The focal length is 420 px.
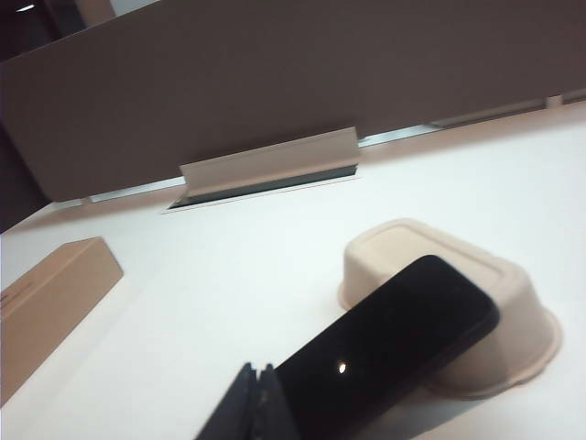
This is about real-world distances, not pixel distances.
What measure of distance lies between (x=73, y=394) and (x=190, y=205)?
0.444 meters

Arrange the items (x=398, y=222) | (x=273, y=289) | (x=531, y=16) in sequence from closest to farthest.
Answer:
(x=398, y=222) → (x=273, y=289) → (x=531, y=16)

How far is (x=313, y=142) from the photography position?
0.762 m

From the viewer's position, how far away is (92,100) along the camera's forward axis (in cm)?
85.0

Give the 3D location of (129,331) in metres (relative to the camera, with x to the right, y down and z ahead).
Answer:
(-0.186, 0.124, 0.462)

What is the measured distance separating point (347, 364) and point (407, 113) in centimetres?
56.2

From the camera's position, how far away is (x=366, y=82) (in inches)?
28.15

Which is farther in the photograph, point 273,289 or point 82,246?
point 82,246

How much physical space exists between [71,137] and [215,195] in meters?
0.377

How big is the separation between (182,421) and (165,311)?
171 mm

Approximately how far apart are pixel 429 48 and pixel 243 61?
1.036 ft

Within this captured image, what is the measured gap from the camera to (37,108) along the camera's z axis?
0.890m

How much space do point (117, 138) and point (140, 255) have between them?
0.362 meters

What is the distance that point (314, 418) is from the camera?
25.4 cm

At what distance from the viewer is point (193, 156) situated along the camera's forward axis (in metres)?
0.873

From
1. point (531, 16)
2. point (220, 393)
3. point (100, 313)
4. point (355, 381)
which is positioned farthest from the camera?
point (531, 16)

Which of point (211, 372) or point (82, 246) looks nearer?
point (211, 372)

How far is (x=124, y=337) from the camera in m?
0.453

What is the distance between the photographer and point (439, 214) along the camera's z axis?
489mm

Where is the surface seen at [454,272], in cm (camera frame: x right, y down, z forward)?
(10.3, 3.6, 27.5)

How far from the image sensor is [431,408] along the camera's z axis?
0.273 m

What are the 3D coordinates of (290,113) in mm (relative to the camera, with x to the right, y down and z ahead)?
(-14, -196, 774)

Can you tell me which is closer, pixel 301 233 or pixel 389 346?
pixel 389 346
